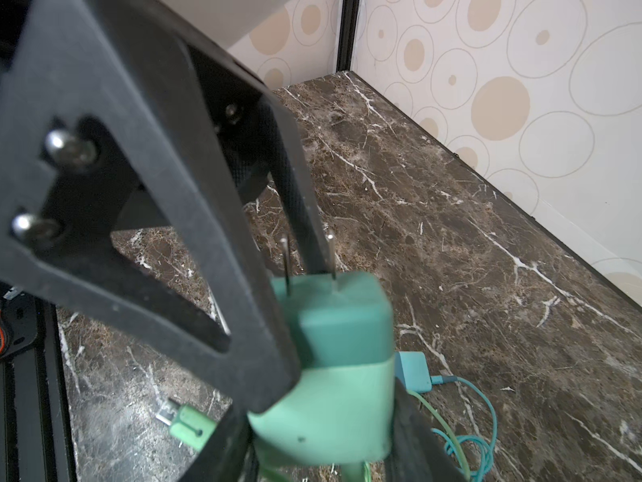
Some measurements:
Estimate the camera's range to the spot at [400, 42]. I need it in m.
About 0.616 m

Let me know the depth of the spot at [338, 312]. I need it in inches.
About 2.6 in

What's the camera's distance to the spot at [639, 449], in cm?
About 31.2 cm

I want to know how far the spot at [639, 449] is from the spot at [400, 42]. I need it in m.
About 0.741 m

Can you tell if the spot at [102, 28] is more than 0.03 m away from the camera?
Yes

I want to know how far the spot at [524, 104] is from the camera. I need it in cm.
About 46.7 cm

